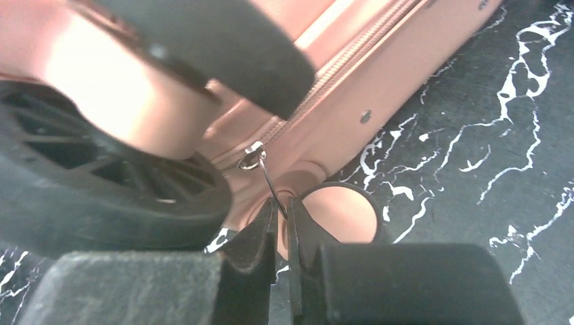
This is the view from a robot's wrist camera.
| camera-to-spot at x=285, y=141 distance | 144 millimetres |
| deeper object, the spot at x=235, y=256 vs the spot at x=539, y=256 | the spot at x=539, y=256 |
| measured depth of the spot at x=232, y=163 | 130 millimetres |
